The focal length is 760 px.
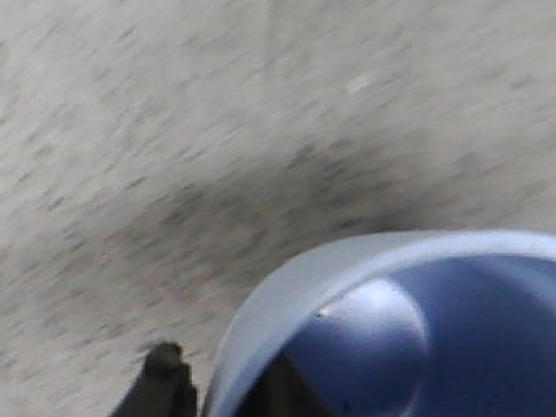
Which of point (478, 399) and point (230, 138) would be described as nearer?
point (478, 399)

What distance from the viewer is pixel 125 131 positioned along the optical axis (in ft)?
0.748

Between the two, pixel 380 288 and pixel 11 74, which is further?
pixel 11 74

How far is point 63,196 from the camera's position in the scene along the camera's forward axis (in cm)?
22.7

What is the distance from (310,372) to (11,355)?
0.293 feet

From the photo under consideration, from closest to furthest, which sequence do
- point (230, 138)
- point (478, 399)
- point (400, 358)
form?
point (478, 399) → point (400, 358) → point (230, 138)

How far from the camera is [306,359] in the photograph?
207mm

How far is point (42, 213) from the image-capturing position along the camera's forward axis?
0.227m

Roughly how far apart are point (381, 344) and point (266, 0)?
106 mm

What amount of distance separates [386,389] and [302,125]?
7.9 centimetres

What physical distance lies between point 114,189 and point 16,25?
59mm

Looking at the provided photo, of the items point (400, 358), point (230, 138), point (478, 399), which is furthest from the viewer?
point (230, 138)

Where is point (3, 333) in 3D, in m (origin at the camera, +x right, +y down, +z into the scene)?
(-0.082, 0.037, 0.224)

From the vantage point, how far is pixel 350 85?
8.97 inches

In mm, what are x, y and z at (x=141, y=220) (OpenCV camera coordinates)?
(-41, 4, 226)

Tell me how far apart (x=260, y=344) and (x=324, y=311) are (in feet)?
0.351

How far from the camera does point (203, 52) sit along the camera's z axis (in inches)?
9.04

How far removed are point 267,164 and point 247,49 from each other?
3.5cm

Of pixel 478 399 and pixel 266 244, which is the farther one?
pixel 266 244

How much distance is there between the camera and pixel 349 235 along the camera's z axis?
0.224 metres

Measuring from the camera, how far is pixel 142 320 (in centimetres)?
22.3

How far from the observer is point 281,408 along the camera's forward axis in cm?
9.9

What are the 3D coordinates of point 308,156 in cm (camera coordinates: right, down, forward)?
(0.9, -1.5, 22.6)
